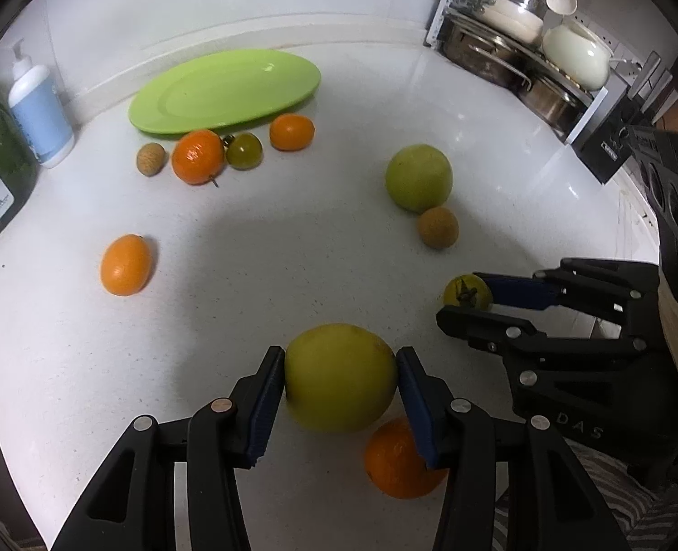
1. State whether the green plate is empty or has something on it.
The green plate is empty.
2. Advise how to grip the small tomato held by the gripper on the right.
Gently, to avoid squashing it.
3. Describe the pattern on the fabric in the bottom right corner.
Dark and light stripes
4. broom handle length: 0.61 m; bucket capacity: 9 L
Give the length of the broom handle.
0.61 m
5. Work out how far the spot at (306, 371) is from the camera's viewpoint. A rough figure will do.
10 centimetres
